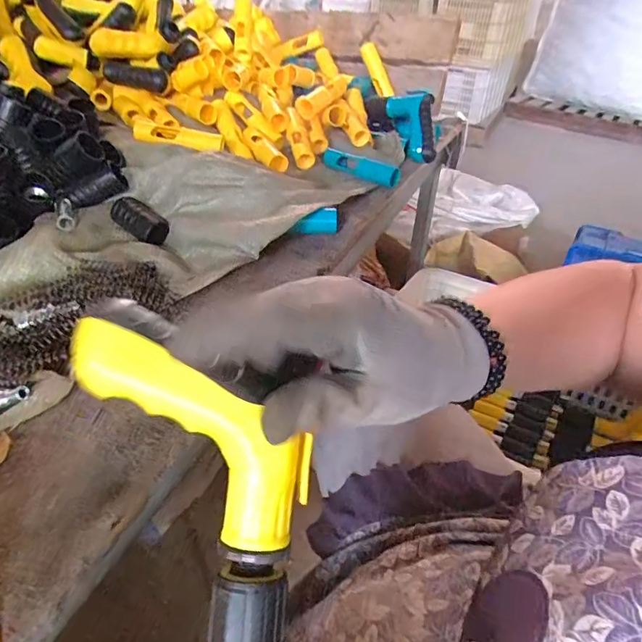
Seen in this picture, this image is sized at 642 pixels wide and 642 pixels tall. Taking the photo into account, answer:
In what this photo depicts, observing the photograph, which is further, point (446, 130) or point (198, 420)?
point (446, 130)

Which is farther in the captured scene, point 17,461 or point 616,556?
point 17,461

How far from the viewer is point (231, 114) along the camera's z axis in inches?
27.20

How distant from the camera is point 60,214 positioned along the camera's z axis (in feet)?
1.580

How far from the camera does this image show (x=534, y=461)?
0.882 meters

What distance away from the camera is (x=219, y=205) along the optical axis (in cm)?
51.8

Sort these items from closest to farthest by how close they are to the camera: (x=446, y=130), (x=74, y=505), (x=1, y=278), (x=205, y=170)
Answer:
(x=74, y=505), (x=1, y=278), (x=205, y=170), (x=446, y=130)

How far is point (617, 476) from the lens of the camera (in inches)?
8.27

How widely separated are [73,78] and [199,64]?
0.184m

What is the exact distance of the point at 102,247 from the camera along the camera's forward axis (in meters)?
0.492

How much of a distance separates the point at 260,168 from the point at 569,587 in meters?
0.516

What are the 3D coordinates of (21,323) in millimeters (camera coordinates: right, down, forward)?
(-266, 2, 397)

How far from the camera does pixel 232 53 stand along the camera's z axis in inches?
30.17

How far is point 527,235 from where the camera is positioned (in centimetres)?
168.5

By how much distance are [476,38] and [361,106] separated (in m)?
1.816

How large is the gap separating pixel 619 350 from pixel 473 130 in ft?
8.622

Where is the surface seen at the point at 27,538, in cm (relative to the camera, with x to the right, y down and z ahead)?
(-17.3, 12.8, 26.5)

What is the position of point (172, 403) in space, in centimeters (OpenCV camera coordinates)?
(-6.6, 3.6, 19.8)

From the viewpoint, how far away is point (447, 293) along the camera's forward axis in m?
1.025

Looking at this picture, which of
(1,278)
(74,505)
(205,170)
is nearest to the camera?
(74,505)

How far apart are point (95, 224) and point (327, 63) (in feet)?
1.964

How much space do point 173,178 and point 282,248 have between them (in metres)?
0.170
